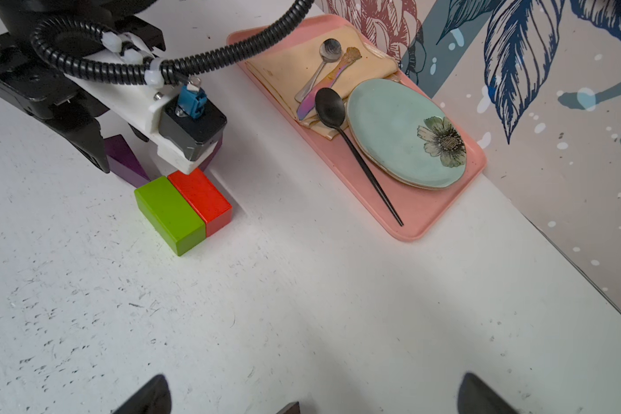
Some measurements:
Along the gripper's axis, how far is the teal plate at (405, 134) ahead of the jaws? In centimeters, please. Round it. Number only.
40

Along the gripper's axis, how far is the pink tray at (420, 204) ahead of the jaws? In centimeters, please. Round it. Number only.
31

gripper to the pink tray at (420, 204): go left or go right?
right

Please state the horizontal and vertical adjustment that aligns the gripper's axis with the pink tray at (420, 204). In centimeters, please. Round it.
14 right, 8 down

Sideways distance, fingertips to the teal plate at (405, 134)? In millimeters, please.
131 right

